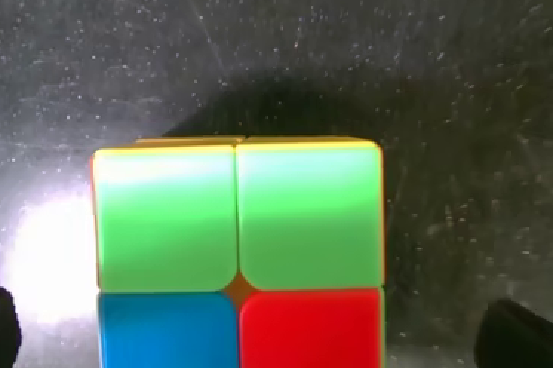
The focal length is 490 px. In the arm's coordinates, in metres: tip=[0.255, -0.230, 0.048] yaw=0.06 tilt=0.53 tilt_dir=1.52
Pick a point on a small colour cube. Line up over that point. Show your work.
Small colour cube: at (237, 275)
Spot straight below the gripper: (253, 299)
Error right in the image: about -0.003 m
Error up in the image: about 0.007 m
Image right, in the arm's axes = (cos(yaw), sin(yaw)) = (cos(0.06), sin(0.06)) = (0.998, 0.060)
Image up, in the arm's axes = (-sin(yaw), cos(yaw)) = (-0.060, 0.998)
Move = error right * image right + error up * image up = -0.003 * (0.998, 0.060) + 0.007 * (-0.060, 0.998) = (-0.003, 0.007) m
Goal = tip + move = (0.255, -0.230) + (-0.003, 0.007) = (0.252, -0.223) m
Distance to move = sqrt((-0.003)^2 + 0.007^2) = 0.008 m
Lined up before moving (within 0.02 m)? 0.008 < 0.02, so yes
